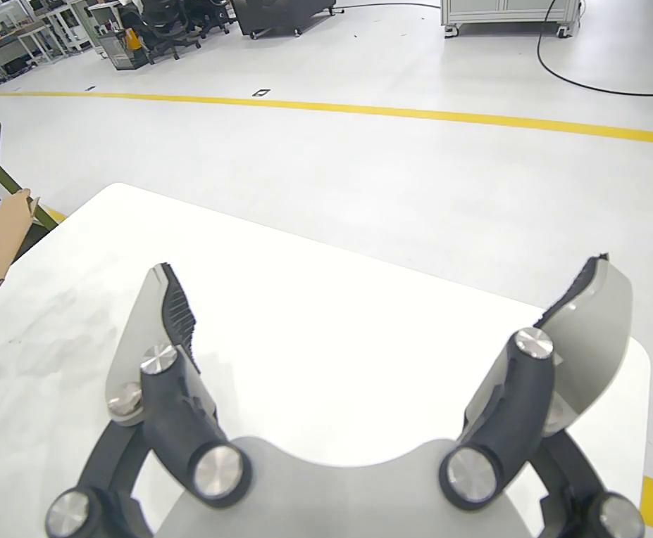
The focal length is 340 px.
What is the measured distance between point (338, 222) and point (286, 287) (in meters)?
0.976

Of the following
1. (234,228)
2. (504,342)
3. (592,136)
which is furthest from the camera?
(592,136)

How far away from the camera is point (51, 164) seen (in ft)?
6.297

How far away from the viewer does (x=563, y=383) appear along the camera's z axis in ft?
0.237

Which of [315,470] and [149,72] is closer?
[315,470]

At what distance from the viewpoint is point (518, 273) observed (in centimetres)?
105.4

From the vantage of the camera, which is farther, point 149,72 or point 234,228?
point 149,72

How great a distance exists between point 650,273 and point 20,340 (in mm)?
1534

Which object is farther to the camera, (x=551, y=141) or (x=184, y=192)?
(x=184, y=192)

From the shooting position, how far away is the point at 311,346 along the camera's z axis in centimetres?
41.3

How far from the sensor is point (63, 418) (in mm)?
442

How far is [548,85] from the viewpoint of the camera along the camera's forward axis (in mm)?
1708

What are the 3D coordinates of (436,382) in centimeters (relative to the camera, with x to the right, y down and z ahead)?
(11.3, 11.8, 34.7)

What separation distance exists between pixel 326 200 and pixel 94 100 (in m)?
2.086

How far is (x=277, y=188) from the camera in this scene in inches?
64.96

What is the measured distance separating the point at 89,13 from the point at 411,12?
2.737m

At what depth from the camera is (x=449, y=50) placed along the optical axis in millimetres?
2239

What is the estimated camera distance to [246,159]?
1.868 metres

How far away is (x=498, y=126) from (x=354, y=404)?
171.3 centimetres

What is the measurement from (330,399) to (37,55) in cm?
429.9

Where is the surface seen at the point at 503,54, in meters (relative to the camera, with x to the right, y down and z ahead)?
(1.221, -1.500, 2.062)

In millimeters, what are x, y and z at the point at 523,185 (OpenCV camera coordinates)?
(811, -347, 1285)

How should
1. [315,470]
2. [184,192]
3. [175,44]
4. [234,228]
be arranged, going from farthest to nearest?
[175,44], [184,192], [234,228], [315,470]
